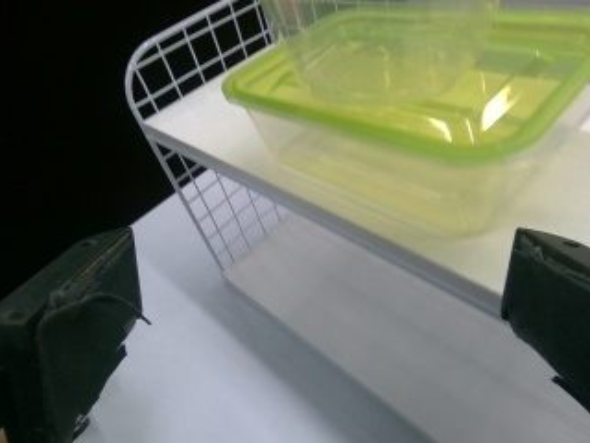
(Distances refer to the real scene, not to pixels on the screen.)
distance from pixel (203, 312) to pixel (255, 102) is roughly 29.5 cm
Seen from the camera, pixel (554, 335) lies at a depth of 8.0 cm.
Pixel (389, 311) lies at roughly 35.7 cm from the camera.
